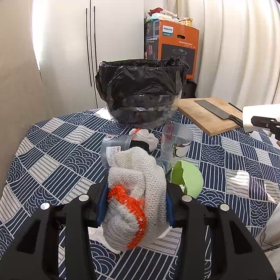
Relative to the camera, the point at (105,241) sits at a depth of 14.9 cm.
From the lens, the point at (189,234) is about 4.8 cm away.
The point at (166,78) sits 26.9 cm from the camera.
The actual distance between the point at (225,98) and the point at (67,143) is close to 114.4 cm.
Between the point at (166,78) and the point at (189,234), the distance is 28.8 cm.
From the lens, the point at (225,98) is about 90.1 cm away.
The camera depth at the point at (107,194) is 8.8 cm.
In the comparison between the point at (67,143) and the point at (166,119), the closer to the camera is the point at (67,143).
